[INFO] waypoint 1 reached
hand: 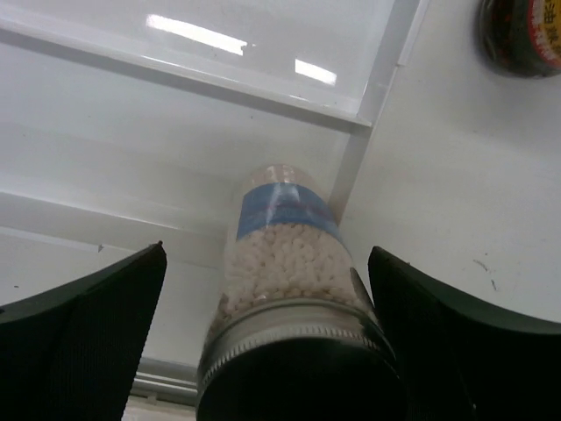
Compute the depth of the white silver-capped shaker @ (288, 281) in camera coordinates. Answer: 9.7 cm, roughly.
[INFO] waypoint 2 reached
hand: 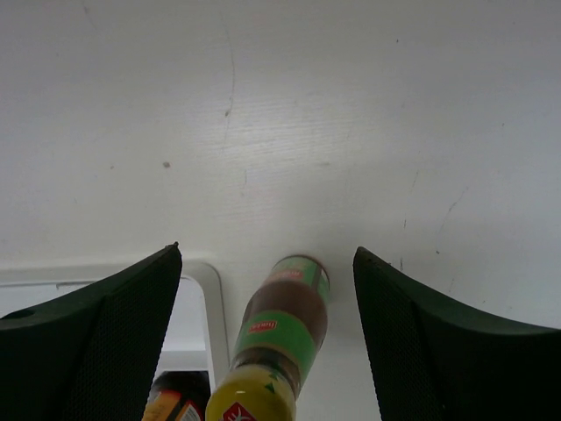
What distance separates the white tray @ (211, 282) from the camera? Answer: Close to 30.0 cm.
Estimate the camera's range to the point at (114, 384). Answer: 9.0 cm, roughly.
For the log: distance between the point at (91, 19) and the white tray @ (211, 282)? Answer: It's about 26.7 cm.
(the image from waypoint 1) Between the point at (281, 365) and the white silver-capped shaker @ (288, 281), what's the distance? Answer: ~2.4 cm
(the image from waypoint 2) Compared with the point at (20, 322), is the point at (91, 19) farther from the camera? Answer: Yes.
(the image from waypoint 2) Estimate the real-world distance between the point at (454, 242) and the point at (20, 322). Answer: That's roughly 29.4 cm.
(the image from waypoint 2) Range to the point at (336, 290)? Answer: 30.5 cm.
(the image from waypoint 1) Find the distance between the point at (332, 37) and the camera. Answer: Estimated at 18.9 cm.
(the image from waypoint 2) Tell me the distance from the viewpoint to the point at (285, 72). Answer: Depth: 29.3 cm.
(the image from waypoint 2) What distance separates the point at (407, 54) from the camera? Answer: That's 27.8 cm.
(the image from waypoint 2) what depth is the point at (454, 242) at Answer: 28.6 cm.
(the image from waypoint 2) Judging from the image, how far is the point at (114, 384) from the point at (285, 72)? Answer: Around 26.8 cm, point to point.
